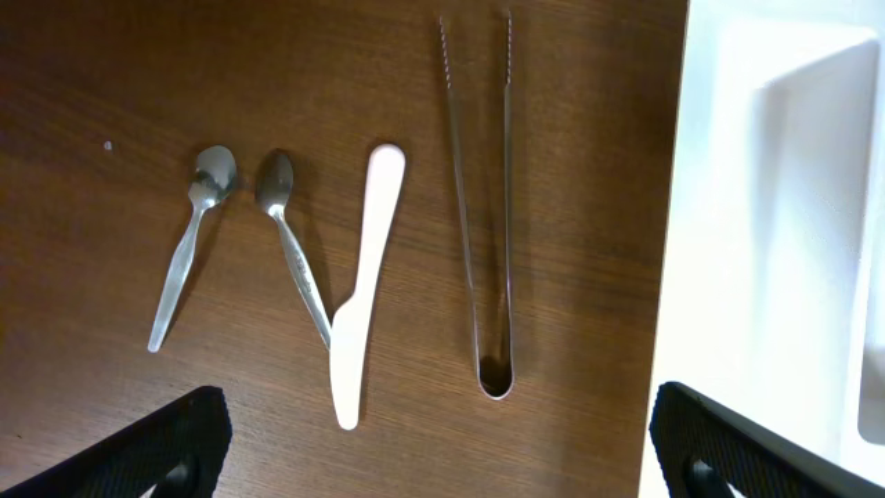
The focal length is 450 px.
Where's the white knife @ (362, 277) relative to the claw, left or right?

left

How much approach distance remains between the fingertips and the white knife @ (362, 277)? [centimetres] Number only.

17.1

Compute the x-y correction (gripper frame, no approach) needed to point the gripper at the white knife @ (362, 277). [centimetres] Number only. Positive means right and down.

-4.9, 6.5

